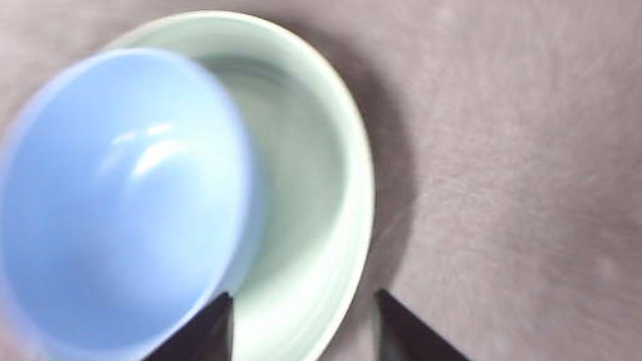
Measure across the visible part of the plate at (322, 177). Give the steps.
Real size ≈ 16.9 cm
Opposite edges: (212, 11), (317, 358)
Apparent size = sqrt((317 - 212)^2 + (358 - 11)^2) = 363 px
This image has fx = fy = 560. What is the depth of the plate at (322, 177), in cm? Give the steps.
Depth = focal length * real size / apparent size = 560 * 16.9 / 363 = 26.1 cm
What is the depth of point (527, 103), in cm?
23.5
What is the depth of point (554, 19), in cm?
23.9
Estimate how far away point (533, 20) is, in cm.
24.2
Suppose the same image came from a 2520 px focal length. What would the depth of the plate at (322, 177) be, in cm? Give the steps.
Depth = focal length * real size / apparent size = 2520 * 16.9 / 363 = 117.3 cm
